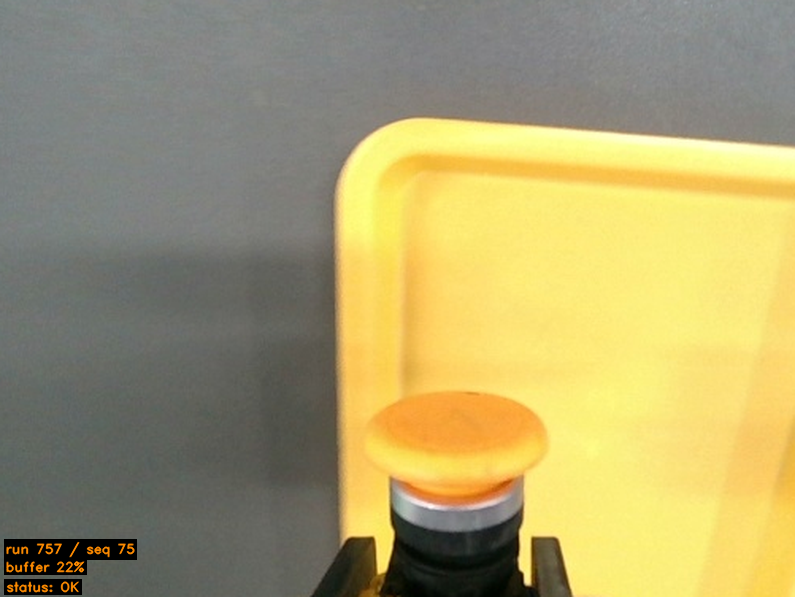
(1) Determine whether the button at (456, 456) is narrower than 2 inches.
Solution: yes
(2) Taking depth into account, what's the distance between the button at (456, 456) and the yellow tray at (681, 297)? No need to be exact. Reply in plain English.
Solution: Between the button at (456, 456) and the yellow tray at (681, 297), the distance is 9 inches.
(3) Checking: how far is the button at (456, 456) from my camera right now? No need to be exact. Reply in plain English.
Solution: The distance between the lens and the button at (456, 456) is 5 inches.
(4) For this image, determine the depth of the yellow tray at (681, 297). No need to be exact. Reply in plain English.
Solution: The distance between the lens and the yellow tray at (681, 297) is 12 inches.
